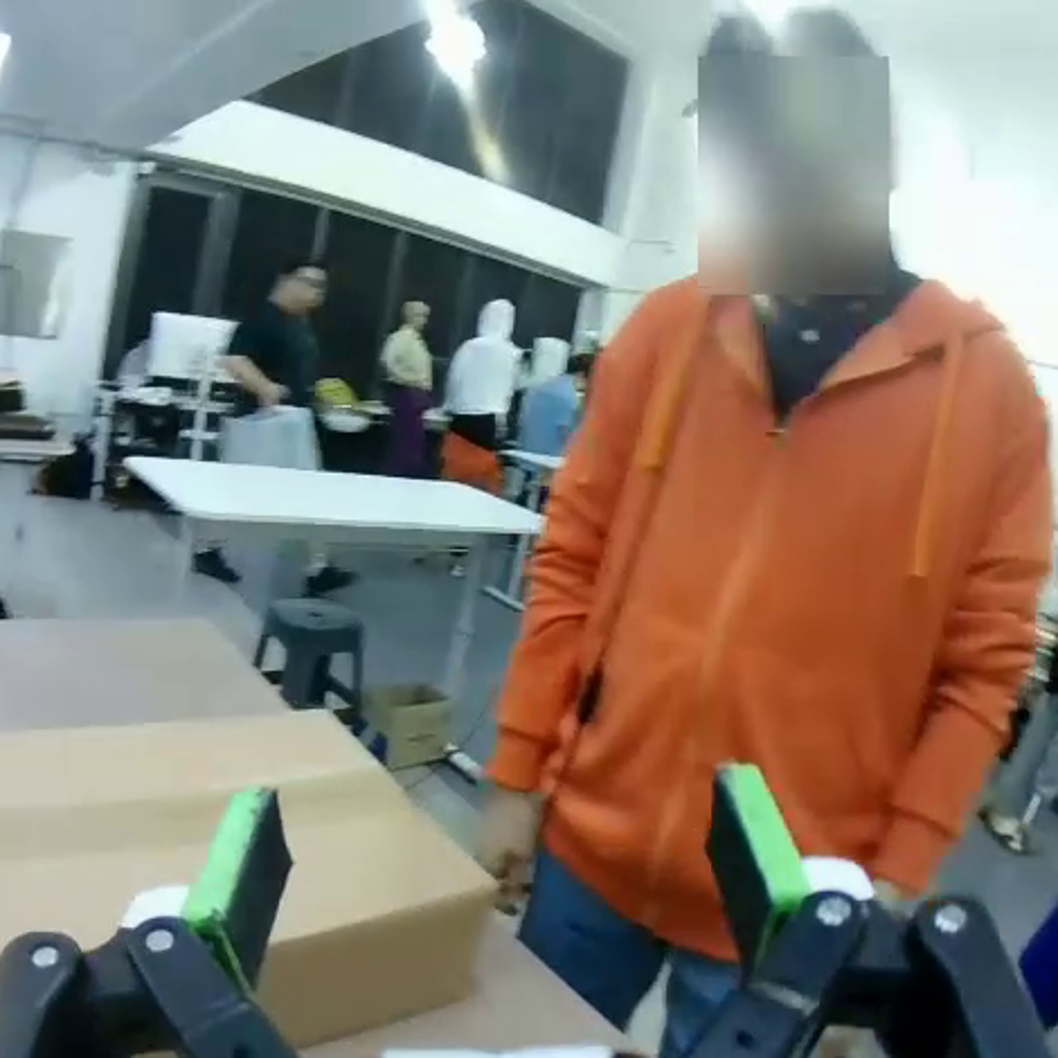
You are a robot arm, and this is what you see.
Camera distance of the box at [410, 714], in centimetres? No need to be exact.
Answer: About 242 centimetres
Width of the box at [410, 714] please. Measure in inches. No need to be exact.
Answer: About 9 inches
